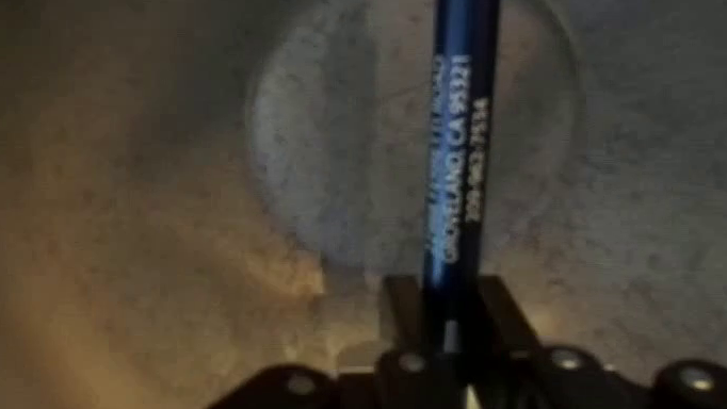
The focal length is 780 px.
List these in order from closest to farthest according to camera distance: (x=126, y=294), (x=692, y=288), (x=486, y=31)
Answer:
(x=486, y=31) < (x=126, y=294) < (x=692, y=288)

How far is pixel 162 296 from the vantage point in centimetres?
16.8

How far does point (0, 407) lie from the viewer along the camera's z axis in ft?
0.439

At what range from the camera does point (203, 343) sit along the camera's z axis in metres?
0.174

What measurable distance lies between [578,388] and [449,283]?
0.128ft

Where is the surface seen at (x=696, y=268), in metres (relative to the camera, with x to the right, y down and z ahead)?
(0.079, 0.016, 0.193)

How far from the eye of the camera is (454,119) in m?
0.139

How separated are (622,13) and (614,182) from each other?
41mm

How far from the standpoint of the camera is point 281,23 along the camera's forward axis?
17.1cm

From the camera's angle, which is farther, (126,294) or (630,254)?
(630,254)

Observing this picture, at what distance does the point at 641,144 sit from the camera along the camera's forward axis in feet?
0.629

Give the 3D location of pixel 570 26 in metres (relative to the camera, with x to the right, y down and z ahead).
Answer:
(0.047, -0.041, 0.186)

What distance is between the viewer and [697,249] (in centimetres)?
19.2

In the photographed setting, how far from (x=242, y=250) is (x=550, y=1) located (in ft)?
0.297

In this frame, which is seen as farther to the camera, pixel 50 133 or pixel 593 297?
pixel 593 297

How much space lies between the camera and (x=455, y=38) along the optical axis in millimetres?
135

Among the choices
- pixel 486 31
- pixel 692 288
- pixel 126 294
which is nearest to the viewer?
pixel 486 31

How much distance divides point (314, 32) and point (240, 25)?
1.9cm

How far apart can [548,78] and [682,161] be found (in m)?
0.036

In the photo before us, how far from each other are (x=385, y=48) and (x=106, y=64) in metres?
0.065

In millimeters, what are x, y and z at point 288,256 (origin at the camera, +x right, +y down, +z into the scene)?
(-18, 13, 188)

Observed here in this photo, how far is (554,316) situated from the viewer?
0.680 ft

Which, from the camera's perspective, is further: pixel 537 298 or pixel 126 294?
pixel 537 298
